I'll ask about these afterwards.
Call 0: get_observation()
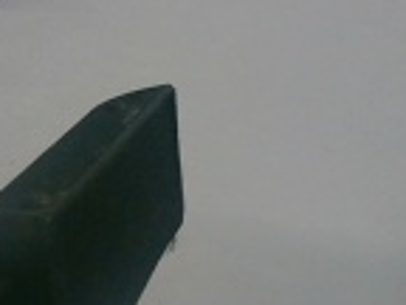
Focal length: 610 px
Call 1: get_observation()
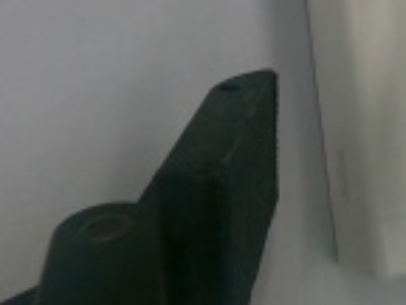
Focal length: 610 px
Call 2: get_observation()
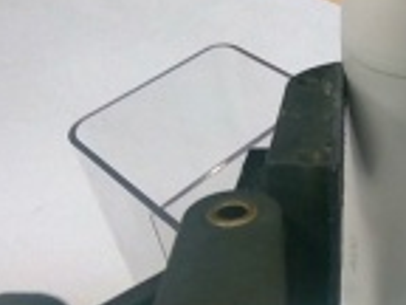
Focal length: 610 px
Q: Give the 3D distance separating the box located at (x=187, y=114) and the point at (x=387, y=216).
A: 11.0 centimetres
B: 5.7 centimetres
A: A
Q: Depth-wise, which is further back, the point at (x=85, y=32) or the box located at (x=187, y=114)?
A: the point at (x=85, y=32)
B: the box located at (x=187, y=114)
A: A
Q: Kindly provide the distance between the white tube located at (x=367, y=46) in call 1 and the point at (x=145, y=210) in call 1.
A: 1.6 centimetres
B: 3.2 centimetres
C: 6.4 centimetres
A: C
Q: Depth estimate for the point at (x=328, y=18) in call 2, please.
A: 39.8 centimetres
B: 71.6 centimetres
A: A
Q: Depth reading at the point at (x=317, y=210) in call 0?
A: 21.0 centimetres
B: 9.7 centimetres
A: A
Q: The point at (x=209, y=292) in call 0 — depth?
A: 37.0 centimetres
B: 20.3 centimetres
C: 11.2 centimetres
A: B
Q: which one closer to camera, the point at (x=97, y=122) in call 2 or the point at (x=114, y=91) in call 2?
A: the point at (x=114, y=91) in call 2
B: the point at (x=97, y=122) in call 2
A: B
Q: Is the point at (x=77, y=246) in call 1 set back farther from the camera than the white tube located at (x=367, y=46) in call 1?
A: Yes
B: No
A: B
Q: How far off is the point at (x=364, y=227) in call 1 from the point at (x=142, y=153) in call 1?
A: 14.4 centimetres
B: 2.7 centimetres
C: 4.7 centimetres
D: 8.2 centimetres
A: C
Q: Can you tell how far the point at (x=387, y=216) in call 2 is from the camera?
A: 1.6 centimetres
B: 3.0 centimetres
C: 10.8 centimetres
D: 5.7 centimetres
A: C
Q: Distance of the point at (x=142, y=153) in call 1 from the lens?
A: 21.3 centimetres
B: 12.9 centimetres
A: B
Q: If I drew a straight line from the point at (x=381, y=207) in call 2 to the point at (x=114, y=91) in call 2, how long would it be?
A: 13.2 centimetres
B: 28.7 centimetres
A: B
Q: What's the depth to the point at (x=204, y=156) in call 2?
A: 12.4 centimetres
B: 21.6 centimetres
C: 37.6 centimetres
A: B
